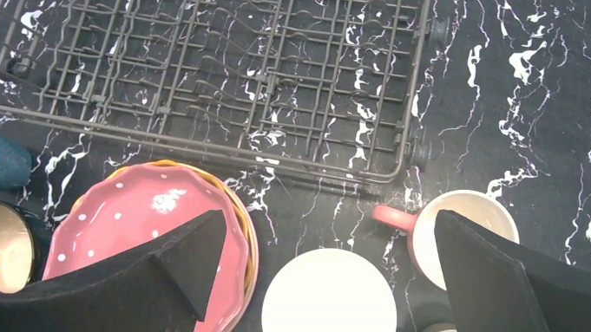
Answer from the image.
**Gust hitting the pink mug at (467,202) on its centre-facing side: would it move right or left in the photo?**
right

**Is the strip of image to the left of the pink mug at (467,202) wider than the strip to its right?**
yes

